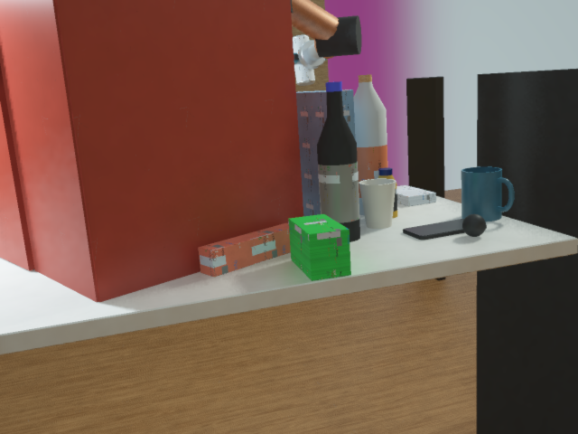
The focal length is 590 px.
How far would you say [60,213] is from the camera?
3.094 feet

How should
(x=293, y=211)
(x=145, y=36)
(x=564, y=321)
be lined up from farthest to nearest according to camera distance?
1. (x=564, y=321)
2. (x=293, y=211)
3. (x=145, y=36)

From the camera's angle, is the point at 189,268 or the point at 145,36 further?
the point at 189,268

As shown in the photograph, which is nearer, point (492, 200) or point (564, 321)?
point (492, 200)

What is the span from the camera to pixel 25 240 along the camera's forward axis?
1.08 metres

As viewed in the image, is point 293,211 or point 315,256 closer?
point 315,256

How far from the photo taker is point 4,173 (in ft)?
3.53

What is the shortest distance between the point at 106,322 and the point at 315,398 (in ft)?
5.58

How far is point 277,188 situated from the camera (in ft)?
3.66

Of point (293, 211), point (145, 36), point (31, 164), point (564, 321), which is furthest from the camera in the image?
point (564, 321)

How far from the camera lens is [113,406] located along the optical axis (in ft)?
8.02

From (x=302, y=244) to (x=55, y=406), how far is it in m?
1.96

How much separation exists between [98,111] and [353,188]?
1.594 feet

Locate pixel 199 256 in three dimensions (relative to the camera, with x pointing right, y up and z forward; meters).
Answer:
(-0.152, -0.066, 1.006)

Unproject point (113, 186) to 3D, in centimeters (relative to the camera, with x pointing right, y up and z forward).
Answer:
(-26.4, 4.6, 89.5)

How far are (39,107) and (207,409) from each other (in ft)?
5.68

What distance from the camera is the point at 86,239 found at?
0.88 meters

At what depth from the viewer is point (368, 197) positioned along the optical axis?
1.21 meters

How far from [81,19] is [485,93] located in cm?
119.8

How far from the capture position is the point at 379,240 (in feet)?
3.75

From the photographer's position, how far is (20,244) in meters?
1.09

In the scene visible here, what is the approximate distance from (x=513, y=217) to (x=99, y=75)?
47.01 inches

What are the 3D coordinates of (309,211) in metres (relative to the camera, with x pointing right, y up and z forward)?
(0.045, 0.013, 1.312)
